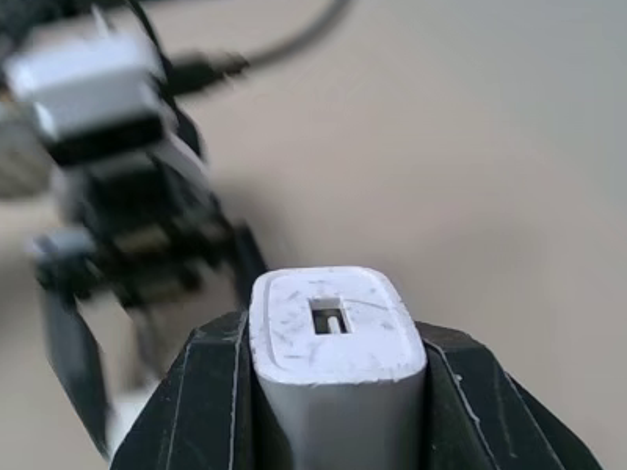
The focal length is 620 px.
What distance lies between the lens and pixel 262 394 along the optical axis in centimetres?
7.3

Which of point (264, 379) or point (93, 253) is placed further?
point (93, 253)

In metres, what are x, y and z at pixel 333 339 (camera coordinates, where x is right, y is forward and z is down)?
(0.002, 0.080, 0.013)

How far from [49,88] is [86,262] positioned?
72mm

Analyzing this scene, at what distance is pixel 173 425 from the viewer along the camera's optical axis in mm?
63

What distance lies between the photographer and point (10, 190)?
0.982ft

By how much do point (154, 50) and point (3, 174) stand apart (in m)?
0.120

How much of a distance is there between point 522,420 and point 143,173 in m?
0.202

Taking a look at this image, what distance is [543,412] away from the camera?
6.8cm

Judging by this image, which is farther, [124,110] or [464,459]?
[124,110]

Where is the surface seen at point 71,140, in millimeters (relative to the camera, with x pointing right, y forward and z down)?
(-85, 213, -33)

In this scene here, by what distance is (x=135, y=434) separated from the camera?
63 mm

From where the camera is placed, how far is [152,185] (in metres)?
0.240

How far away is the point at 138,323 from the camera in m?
0.289

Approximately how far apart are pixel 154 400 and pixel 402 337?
0.106 ft

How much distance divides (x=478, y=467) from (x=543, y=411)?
0.036 ft

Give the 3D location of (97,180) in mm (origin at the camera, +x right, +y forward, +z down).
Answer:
(-84, 238, -21)

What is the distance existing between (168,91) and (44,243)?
2.98 inches

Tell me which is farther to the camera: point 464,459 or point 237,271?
point 237,271

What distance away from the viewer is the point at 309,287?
93mm

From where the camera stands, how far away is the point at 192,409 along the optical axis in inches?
2.57
